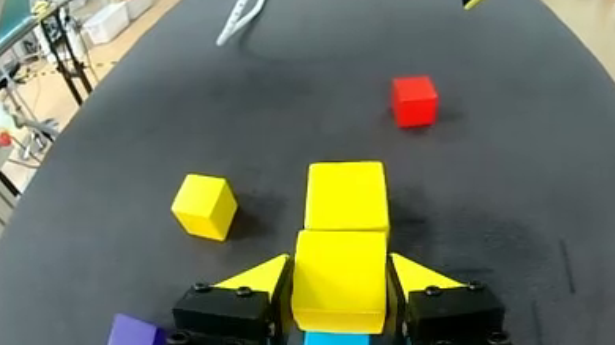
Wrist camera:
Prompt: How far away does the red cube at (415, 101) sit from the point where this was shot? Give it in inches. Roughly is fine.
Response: 10in.

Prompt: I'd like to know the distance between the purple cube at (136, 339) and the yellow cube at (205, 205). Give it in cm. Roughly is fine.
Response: 9cm.

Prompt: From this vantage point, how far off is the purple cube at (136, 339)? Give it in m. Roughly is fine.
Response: 0.12m.

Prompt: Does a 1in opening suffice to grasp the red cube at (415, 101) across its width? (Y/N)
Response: N.

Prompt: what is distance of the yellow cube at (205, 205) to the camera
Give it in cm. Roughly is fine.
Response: 19cm.

